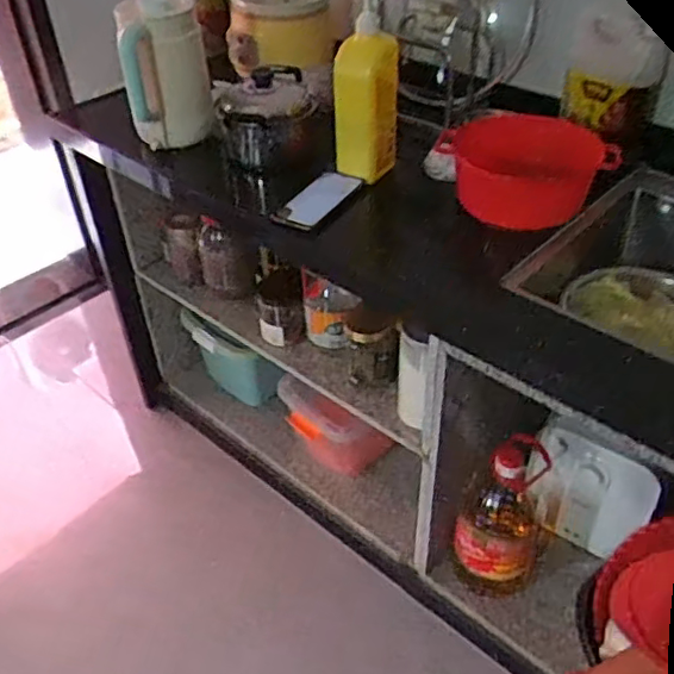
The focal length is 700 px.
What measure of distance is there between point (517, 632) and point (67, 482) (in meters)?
1.225

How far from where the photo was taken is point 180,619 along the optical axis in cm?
143.1

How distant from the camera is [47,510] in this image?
1890mm

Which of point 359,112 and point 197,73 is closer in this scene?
point 359,112

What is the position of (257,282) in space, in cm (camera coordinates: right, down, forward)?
(-16.2, -11.1, 142.6)

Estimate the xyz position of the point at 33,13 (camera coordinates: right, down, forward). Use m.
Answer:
(-0.710, -0.758, 1.631)

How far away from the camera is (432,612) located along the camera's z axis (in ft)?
4.545

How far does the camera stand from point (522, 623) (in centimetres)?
134.7

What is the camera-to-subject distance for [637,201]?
110.7 centimetres

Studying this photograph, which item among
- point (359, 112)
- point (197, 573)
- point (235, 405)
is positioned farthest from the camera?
point (235, 405)

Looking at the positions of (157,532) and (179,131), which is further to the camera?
(157,532)

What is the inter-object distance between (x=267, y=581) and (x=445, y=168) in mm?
948

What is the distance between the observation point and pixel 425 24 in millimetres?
1240

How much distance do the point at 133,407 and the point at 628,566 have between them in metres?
1.152

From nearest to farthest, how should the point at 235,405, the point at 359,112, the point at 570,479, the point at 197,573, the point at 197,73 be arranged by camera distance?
1. the point at 359,112
2. the point at 197,73
3. the point at 570,479
4. the point at 197,573
5. the point at 235,405

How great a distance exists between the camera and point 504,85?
126.4 cm

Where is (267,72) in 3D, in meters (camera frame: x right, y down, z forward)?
(-0.114, -0.434, 1.139)

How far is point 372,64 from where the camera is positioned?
37.04 inches

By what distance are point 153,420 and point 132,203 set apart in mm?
579

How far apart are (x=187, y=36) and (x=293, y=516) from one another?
99.7 cm

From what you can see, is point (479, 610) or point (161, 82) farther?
point (479, 610)

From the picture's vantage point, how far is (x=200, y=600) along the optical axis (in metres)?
1.463

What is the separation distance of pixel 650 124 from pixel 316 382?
0.744 m
